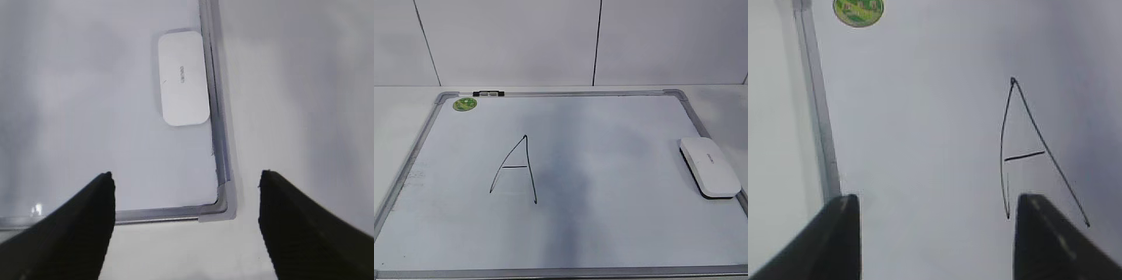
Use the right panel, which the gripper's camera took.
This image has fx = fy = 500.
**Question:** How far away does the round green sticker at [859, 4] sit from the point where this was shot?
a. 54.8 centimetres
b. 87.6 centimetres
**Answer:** a

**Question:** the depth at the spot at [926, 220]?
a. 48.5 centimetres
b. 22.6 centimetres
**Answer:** a

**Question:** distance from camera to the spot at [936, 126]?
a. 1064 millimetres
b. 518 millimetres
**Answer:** b

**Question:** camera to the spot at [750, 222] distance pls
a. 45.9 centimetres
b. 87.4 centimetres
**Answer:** a

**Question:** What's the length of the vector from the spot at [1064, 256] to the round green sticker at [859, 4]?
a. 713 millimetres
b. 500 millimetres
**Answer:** b

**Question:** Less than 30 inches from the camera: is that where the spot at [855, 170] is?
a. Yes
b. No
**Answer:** a

